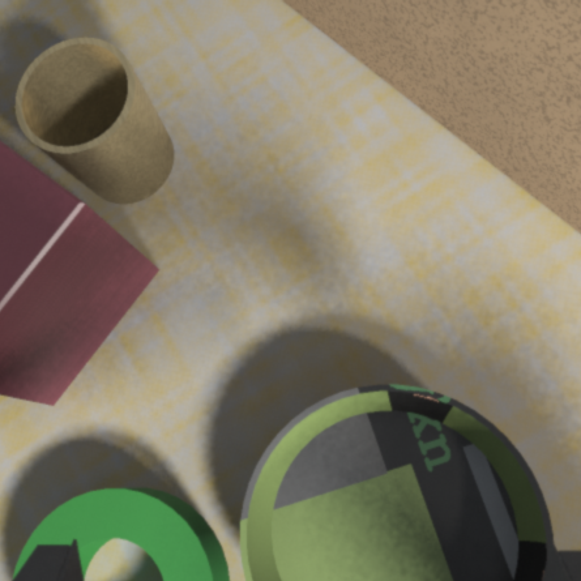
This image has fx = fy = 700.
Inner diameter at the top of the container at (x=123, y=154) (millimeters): 32mm
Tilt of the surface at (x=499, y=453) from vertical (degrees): 10°
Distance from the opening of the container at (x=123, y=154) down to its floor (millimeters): 40mm
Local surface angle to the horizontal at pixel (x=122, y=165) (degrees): 87°
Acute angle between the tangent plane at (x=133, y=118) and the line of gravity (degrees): 0°
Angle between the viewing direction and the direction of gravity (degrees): 17°
